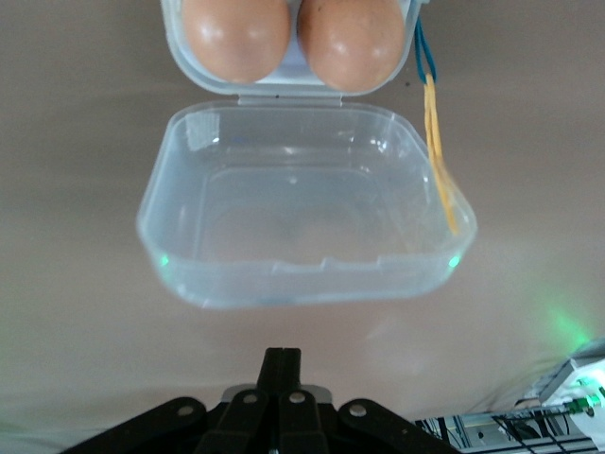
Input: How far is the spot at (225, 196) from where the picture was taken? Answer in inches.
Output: 9.8 in
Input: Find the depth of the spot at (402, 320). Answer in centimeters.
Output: 41.1 cm
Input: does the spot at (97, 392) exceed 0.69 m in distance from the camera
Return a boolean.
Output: False
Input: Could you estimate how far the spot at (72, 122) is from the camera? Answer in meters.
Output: 0.195 m
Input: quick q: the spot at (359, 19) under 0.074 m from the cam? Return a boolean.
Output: False
